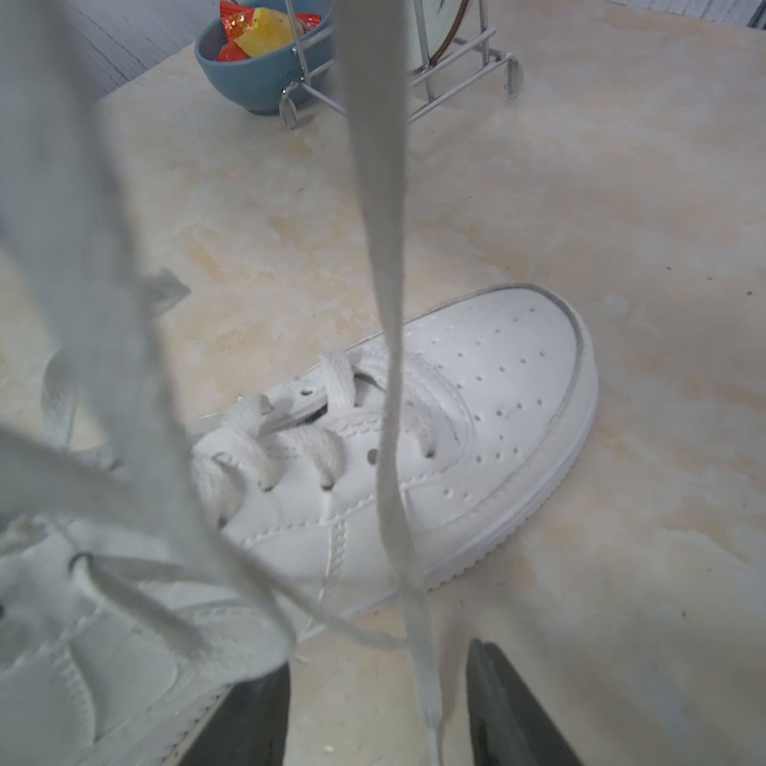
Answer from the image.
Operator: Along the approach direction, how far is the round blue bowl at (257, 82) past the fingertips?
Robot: 0.321 meters.
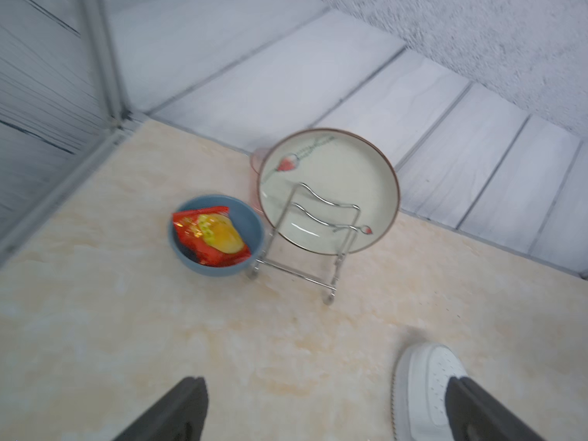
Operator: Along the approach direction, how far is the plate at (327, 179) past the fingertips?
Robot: 0.228 meters.
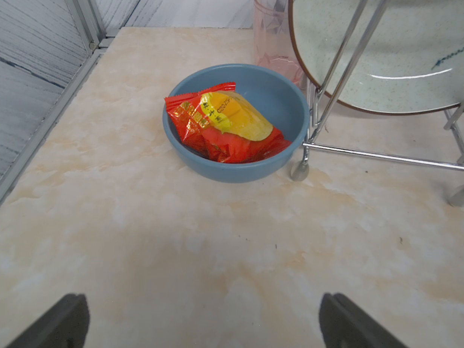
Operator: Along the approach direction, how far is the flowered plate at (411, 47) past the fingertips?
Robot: 0.131 meters.
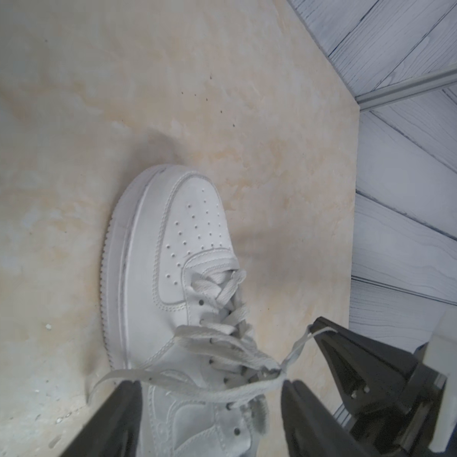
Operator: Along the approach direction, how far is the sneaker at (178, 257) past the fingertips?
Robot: 0.093 meters.
